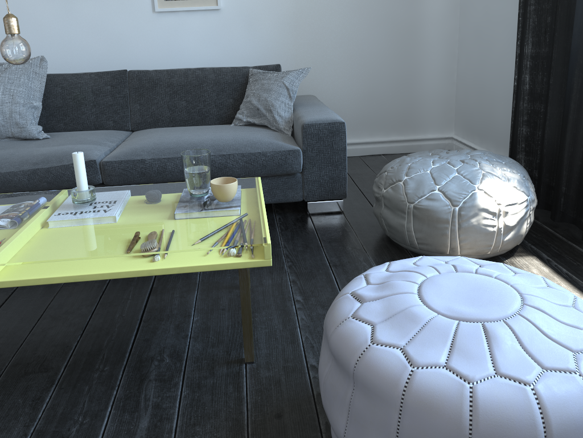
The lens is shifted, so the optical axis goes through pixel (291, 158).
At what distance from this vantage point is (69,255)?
9.68 meters

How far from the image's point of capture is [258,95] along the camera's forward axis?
288cm

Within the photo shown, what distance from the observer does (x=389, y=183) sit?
6.89 ft

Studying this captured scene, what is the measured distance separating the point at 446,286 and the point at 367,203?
1646 mm

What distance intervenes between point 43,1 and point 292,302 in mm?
2656

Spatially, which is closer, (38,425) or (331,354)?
(331,354)

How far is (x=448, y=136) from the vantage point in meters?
3.73

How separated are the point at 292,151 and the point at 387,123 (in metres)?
1.44

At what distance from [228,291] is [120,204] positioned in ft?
30.2

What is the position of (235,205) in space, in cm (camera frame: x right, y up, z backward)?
(-123, -103, -1113)

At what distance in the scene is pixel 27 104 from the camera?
275 cm

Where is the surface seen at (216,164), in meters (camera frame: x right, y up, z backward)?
(-0.36, -0.03, -2.40)

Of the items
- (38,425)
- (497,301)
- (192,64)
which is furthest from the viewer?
(192,64)

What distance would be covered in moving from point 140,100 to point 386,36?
1730 millimetres

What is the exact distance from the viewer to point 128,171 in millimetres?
2362

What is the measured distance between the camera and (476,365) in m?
0.86

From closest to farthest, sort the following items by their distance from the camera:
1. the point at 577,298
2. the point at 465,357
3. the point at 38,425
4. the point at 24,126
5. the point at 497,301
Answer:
the point at 465,357 < the point at 497,301 < the point at 577,298 < the point at 38,425 < the point at 24,126

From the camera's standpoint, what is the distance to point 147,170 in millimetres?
2367

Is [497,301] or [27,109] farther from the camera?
[27,109]

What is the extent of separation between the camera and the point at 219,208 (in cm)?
1105

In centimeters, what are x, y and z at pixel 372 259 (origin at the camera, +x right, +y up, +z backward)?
(33, -41, -206)

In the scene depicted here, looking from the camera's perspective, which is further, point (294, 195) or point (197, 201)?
point (197, 201)

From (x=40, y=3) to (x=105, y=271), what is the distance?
2.62 metres
